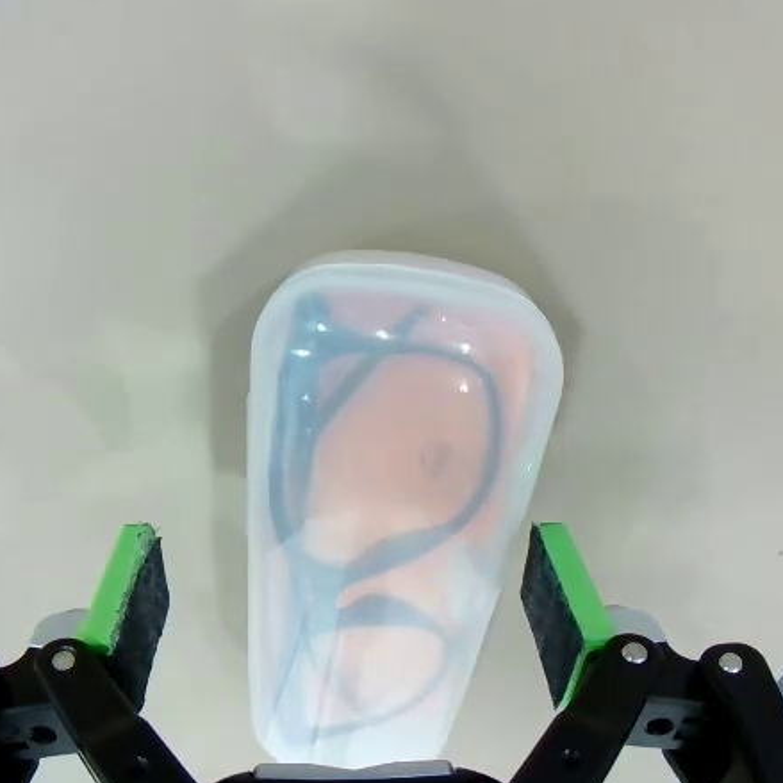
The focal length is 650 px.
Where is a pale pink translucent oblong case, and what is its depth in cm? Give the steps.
Pixel: (398, 507)
Edge pixels: (247, 502), (523, 519)
Size in the image = √((523 - 247)² + (519 - 502)²) = 277 px
Actual size ≈ 6.8 cm
Distance = focal length · actual size / size in the image = 650 · 6.8 / 277 = 16.0 cm
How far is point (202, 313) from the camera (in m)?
0.14
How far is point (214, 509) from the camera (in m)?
0.17
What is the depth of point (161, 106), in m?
0.12
